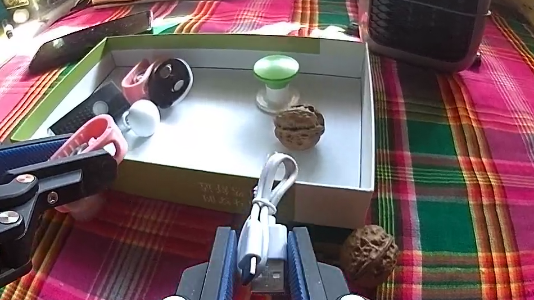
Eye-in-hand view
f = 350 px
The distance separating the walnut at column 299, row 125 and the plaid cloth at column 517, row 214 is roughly 15.5 cm.
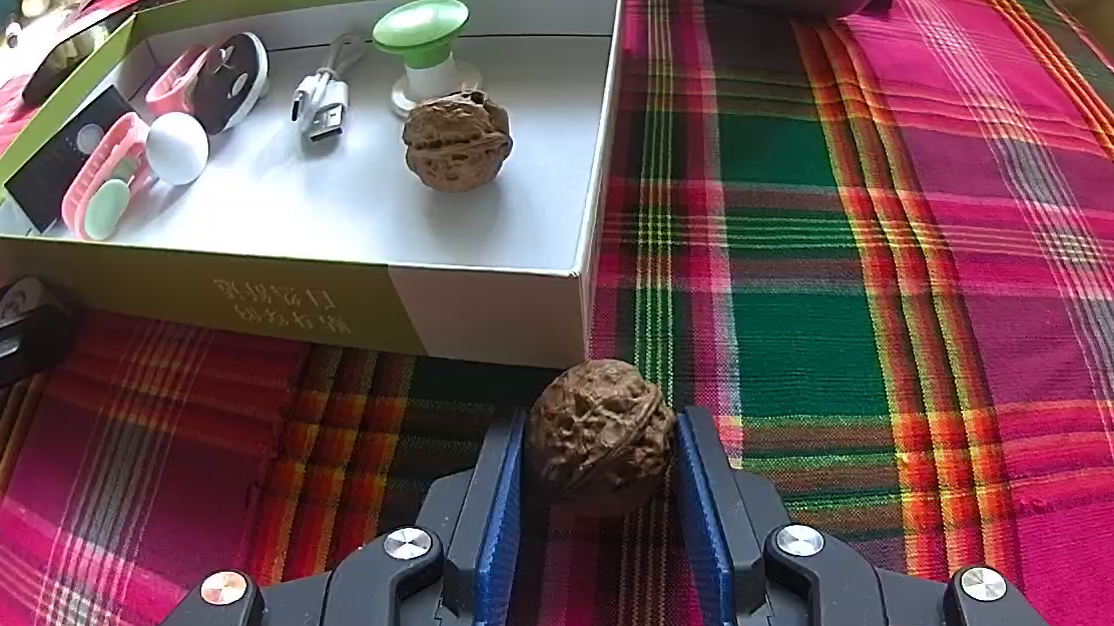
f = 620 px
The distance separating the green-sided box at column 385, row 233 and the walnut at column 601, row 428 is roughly 9.3 cm.
